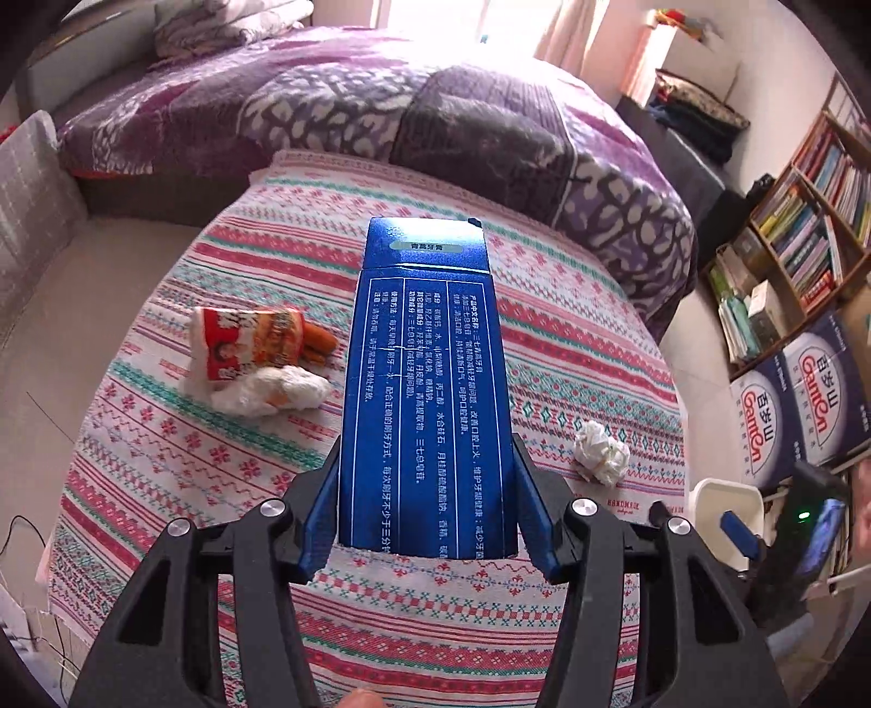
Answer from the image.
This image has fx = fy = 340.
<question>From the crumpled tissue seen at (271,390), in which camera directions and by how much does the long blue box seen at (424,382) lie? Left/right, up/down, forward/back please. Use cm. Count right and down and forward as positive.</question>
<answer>[+10.8, -1.3, -10.4]</answer>
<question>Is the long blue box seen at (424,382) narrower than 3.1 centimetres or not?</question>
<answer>no</answer>
